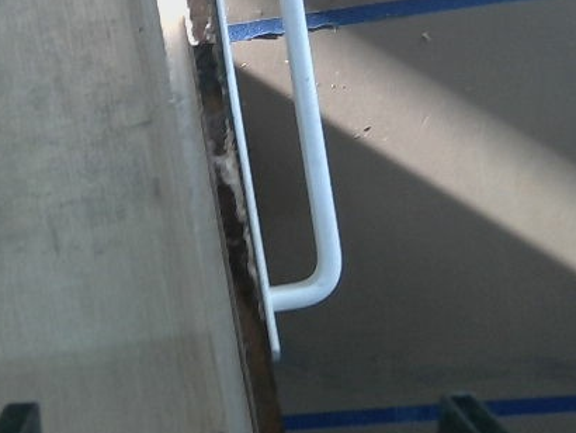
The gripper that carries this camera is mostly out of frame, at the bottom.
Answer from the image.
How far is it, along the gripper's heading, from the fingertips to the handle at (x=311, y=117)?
approximately 11.1 cm
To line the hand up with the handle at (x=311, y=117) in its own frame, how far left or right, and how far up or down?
right 3.8 cm, then up 7.1 cm
